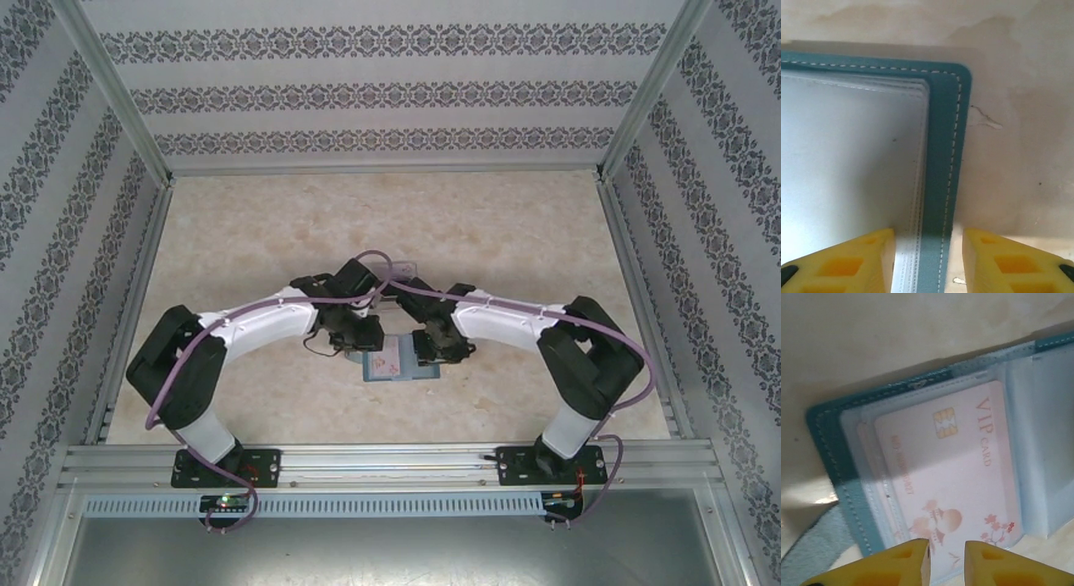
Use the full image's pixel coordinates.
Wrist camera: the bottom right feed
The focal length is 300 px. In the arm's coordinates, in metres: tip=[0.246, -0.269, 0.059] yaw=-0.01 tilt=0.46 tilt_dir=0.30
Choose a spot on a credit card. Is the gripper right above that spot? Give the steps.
Credit card: pixel (950, 465)
Where the gripper would land: (910, 502)
Offset right in the image: about 0.019 m
Offset up in the image: about 0.013 m
Image right, in the arm's axes = (cos(yaw), sin(yaw)) = (cos(-0.01), sin(-0.01)) = (1.000, -0.010)
Image up, in the arm's axes = (-sin(yaw), cos(yaw)) = (0.010, 1.000)
Move = offset right * image right + offset up * image up = 0.019 * (1.000, -0.010) + 0.013 * (0.010, 1.000) = (0.019, 0.013) m
New position = tip + move = (0.246, -0.269) + (0.019, 0.013) = (0.265, -0.256) m
Length of the move = sqrt(0.019^2 + 0.013^2) = 0.023 m
Lined up (within 0.02 m)? 0.023 >= 0.02, so no
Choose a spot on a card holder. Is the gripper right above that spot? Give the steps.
Card holder: pixel (823, 437)
Where the gripper would land: (910, 502)
Offset right in the image: about -0.030 m
Offset up in the image: about 0.031 m
Image right, in the arm's axes = (cos(yaw), sin(yaw)) = (cos(-0.01), sin(-0.01)) = (1.000, -0.010)
Image up, in the arm's axes = (-sin(yaw), cos(yaw)) = (0.010, 1.000)
Move = offset right * image right + offset up * image up = -0.030 * (1.000, -0.010) + 0.031 * (0.010, 1.000) = (-0.030, 0.031) m
New position = tip + move = (0.246, -0.269) + (-0.030, 0.031) = (0.216, -0.238) m
Length of the move = sqrt((-0.030)^2 + 0.031^2) = 0.043 m
Lined up (within 0.02 m)? 0.043 >= 0.02, so no
